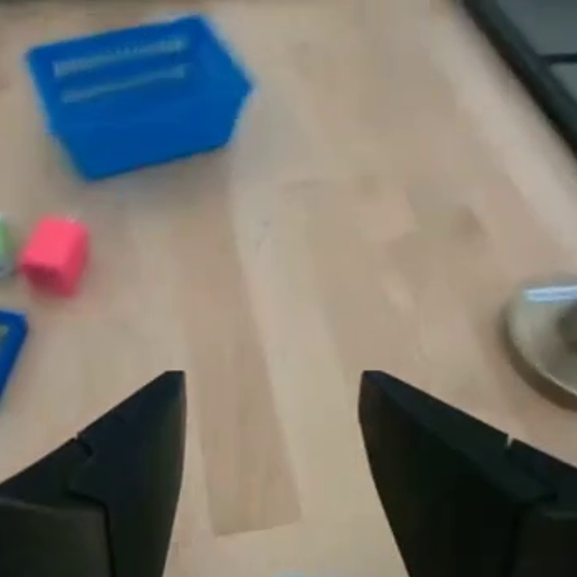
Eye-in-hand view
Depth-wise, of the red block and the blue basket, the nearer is the red block.
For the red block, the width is 1.6 inches.
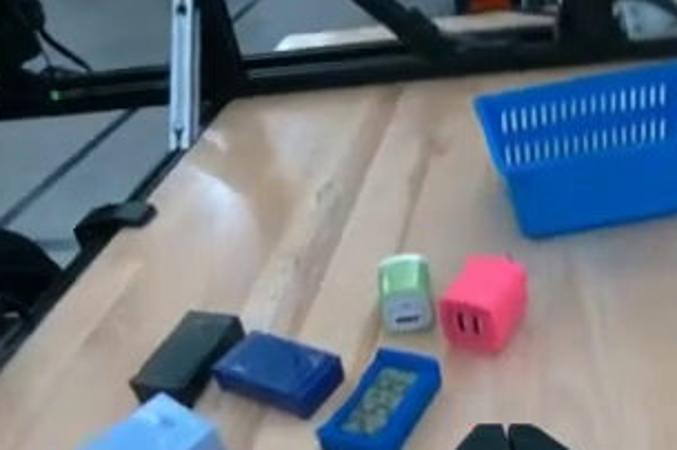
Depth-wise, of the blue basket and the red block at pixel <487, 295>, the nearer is the red block.
